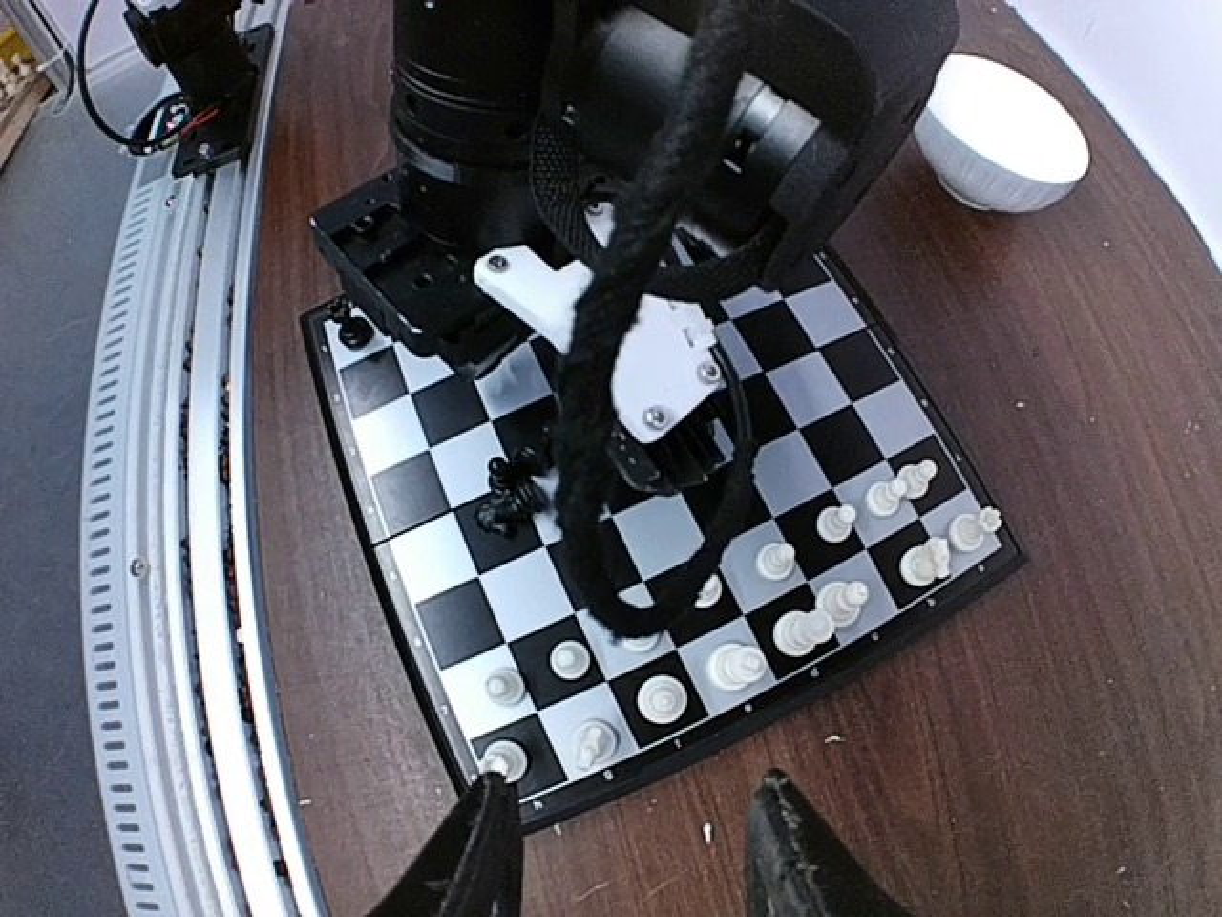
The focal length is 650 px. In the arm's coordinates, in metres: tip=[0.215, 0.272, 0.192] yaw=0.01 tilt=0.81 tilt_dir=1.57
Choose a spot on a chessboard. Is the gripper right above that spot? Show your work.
Chessboard: at (482, 606)
Spot straight below the gripper: (626, 746)
Error right in the picture ~ -0.061 m
Error up in the picture ~ 0.059 m
Picture right, in the arm's axes = (cos(yaw), sin(yaw)) = (cos(0.01), sin(0.01)) = (1.000, 0.010)
Picture up, in the arm's axes = (-sin(yaw), cos(yaw)) = (-0.010, 1.000)
Move = error right * picture right + error up * picture up = -0.061 * (1.000, 0.010) + 0.059 * (-0.010, 1.000) = (-0.062, 0.058) m
Goal = tip + move = (0.215, 0.272) + (-0.062, 0.058) = (0.153, 0.330) m
Distance to move = sqrt((-0.062)**2 + 0.058**2) = 0.085 m
Lined up (within 0.02 m)? 0.085 >= 0.02, so no
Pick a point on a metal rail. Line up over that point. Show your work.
Metal rail: at (188, 744)
Spot straight below the gripper: (626, 746)
Error right in the picture ~ -0.223 m
Error up in the picture ~ -0.019 m
Picture right, in the arm's axes = (cos(yaw), sin(yaw)) = (cos(0.01), sin(0.01)) = (1.000, 0.010)
Picture up, in the arm's axes = (-sin(yaw), cos(yaw)) = (-0.010, 1.000)
Move = error right * picture right + error up * picture up = -0.223 * (1.000, 0.010) + (-0.019) * (-0.010, 1.000) = (-0.223, -0.021) m
Goal = tip + move = (0.215, 0.272) + (-0.223, -0.021) = (-0.008, 0.251) m
Distance to move = sqrt((-0.223)**2 + (-0.021)**2) = 0.224 m
Already lined up (within 0.02 m)? 0.224 >= 0.02, so no
